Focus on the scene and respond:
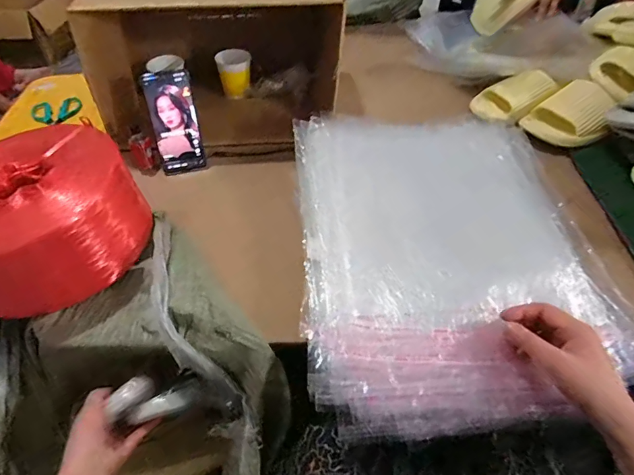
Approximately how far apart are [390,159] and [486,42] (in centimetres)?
51.2

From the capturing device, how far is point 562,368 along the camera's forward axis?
1.457ft

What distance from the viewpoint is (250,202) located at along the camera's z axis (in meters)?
0.619

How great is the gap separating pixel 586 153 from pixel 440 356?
52.8 cm

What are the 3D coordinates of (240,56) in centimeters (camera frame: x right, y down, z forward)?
(-16.0, -37.1, 82.2)

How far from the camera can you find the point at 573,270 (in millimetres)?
566

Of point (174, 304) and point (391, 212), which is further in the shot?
point (391, 212)

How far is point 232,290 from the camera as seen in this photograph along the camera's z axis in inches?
24.58

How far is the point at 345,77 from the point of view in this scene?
2.849 ft

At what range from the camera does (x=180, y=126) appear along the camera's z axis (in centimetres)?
66.8

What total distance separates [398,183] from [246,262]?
0.256 meters

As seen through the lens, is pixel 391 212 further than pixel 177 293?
Yes

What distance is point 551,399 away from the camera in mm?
485

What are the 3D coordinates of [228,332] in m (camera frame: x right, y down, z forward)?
(-0.109, 0.114, 0.484)

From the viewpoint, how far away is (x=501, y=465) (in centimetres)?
51.5

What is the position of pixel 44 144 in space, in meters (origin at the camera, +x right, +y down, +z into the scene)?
(-0.395, -0.134, 0.554)

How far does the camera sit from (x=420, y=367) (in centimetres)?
47.0

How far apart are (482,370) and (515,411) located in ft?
0.171

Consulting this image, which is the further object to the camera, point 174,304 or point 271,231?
point 271,231

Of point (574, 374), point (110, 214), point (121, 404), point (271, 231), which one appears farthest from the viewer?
point (271, 231)

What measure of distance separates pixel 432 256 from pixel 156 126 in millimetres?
480

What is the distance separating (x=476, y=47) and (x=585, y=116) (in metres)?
0.315

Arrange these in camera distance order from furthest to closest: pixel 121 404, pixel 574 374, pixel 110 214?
pixel 110 214, pixel 121 404, pixel 574 374
